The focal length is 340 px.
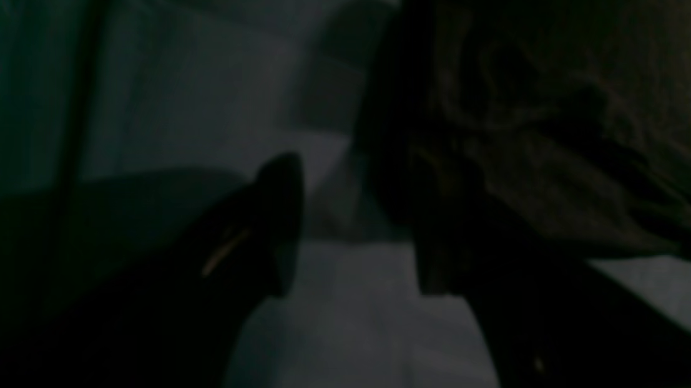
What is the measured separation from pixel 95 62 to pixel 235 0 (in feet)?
0.155

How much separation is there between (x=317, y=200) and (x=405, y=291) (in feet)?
0.197

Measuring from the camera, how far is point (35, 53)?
0.099 metres

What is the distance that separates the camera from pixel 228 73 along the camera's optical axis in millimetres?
120

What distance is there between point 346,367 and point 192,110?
116 mm

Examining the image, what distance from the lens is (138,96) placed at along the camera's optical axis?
109 millimetres

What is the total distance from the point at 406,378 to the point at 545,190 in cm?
12.3

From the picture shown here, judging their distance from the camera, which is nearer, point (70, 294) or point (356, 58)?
point (70, 294)

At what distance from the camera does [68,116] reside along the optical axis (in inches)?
4.03

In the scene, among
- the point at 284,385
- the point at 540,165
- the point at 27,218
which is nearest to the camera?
the point at 27,218

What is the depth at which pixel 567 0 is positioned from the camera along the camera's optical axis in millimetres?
185

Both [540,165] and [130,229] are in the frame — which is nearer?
[130,229]

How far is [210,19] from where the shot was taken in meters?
0.117

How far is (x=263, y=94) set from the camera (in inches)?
4.90

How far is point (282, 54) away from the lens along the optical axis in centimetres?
12.7

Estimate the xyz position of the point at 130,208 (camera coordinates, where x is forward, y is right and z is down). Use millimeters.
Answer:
(110, -66, 5)

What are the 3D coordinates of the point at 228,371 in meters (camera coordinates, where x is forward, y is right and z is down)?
(0.123, -0.042, 0.064)

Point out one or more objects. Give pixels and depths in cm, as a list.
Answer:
- T-shirt (555, 131): 17.9 cm
